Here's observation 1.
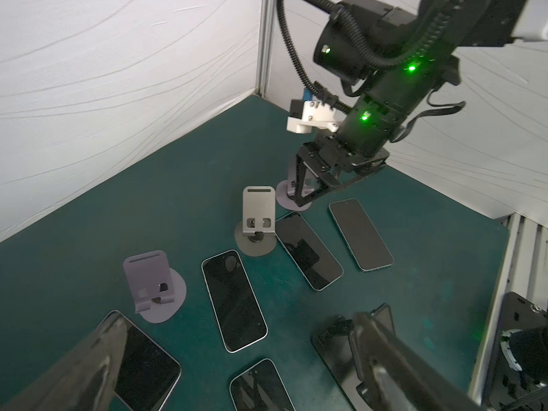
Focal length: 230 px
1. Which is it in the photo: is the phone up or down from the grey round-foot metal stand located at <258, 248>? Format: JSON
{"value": "down"}
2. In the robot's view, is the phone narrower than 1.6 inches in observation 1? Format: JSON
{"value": false}
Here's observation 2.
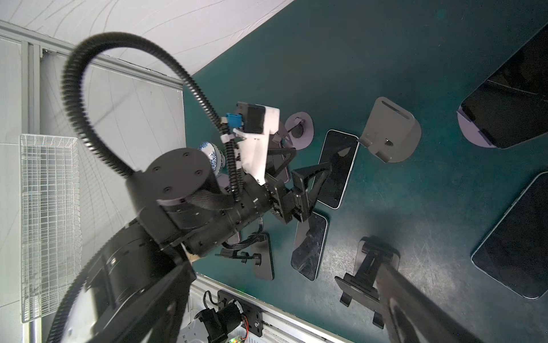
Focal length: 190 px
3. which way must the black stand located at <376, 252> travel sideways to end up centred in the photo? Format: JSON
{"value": "left"}
